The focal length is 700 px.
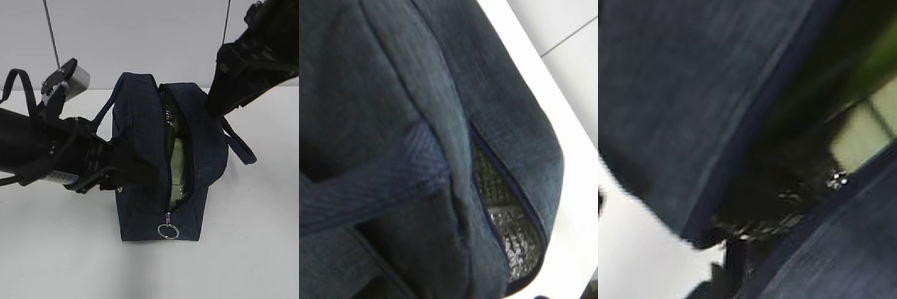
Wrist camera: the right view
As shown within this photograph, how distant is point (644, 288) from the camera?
414 mm

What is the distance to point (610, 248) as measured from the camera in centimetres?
42.3

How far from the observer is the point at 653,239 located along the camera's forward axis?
1.360ft

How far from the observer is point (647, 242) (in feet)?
1.363

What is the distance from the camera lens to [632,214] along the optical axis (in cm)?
42.0

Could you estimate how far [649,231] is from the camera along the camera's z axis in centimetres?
41.6

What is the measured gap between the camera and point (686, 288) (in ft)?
1.329
